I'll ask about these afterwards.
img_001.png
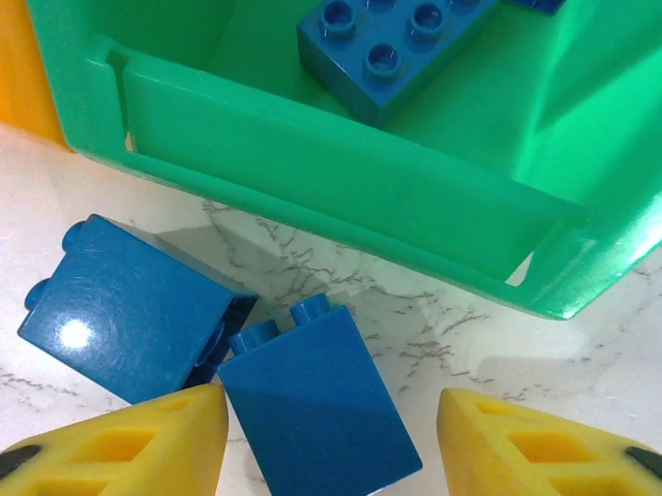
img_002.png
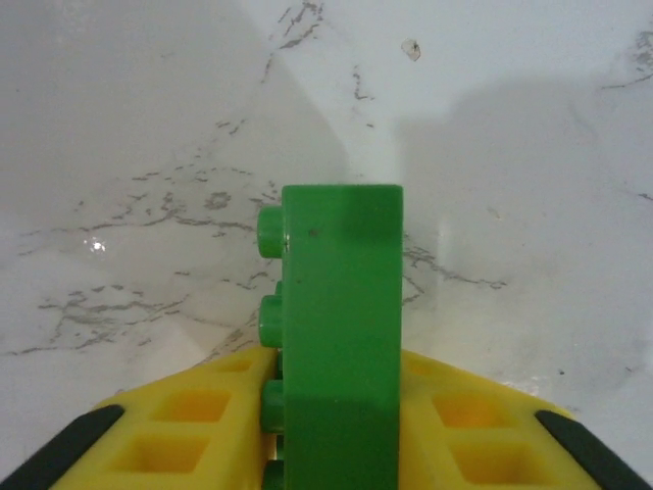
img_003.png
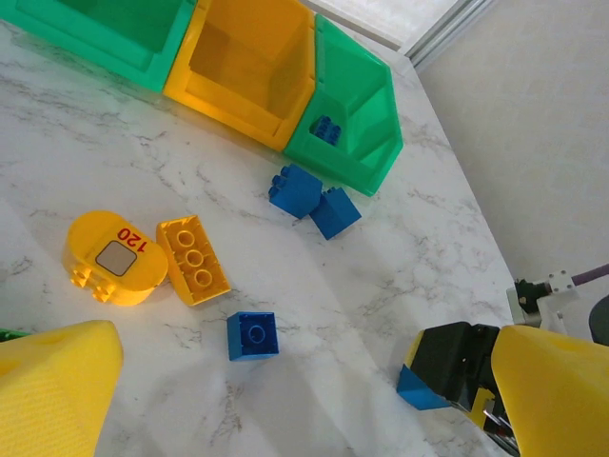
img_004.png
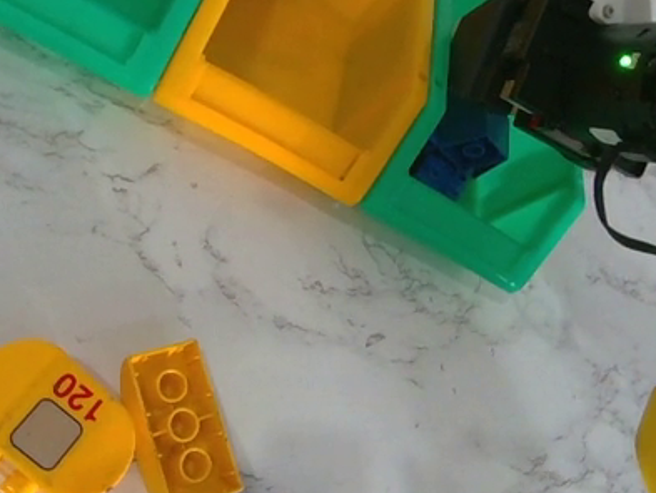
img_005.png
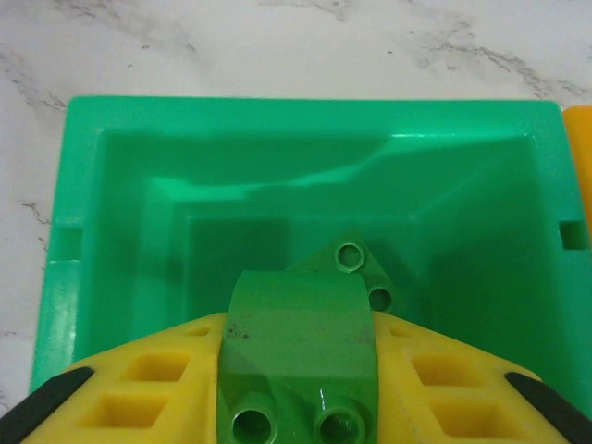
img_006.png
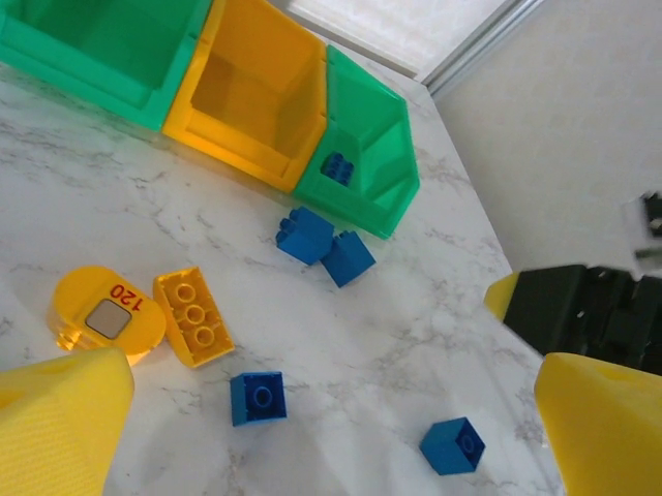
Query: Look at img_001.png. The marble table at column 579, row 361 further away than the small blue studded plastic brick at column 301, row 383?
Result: Yes
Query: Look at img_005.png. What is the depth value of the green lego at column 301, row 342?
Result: Approx. 7.6 centimetres
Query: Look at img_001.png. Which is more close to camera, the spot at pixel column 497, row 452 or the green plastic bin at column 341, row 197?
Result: The spot at pixel column 497, row 452
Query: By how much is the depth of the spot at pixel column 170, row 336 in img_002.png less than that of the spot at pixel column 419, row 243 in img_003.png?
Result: 39.5 centimetres
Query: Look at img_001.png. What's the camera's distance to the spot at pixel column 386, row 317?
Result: Approx. 12.0 centimetres
